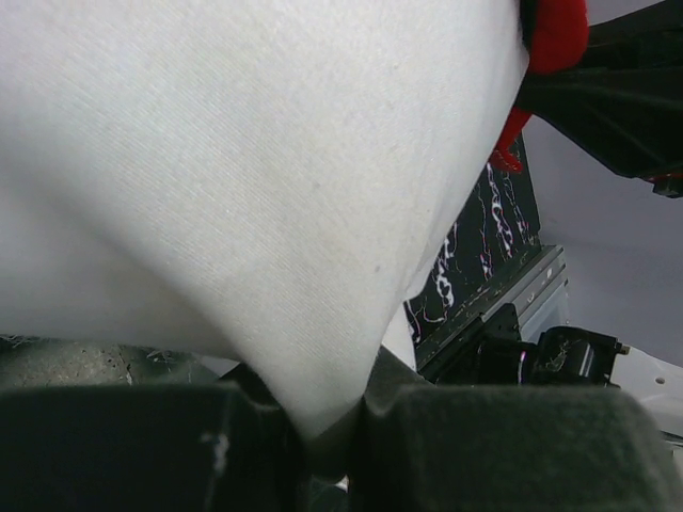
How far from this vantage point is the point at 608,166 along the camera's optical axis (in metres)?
0.20

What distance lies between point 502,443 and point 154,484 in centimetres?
2.5

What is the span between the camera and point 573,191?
636mm

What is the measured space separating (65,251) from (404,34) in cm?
6.9

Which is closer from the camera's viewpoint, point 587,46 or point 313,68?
point 313,68

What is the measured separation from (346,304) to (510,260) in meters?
0.57

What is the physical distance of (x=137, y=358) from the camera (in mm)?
258

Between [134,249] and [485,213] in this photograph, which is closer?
[134,249]

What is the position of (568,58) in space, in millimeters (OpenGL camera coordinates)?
(94, 80, -165)

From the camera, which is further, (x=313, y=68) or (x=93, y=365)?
(x=93, y=365)

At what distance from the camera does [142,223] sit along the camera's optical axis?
6.0cm

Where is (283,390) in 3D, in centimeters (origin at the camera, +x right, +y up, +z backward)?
(-0.9, -2.3, -7.4)

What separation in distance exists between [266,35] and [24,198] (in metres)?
0.04

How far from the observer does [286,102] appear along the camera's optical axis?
65 mm

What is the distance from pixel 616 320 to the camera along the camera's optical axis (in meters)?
0.68

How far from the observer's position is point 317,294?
0.07 m

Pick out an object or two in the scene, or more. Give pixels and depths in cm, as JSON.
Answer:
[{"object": "pillow", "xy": [213, 160], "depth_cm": 6.2}]

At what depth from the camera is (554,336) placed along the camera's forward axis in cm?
44.0
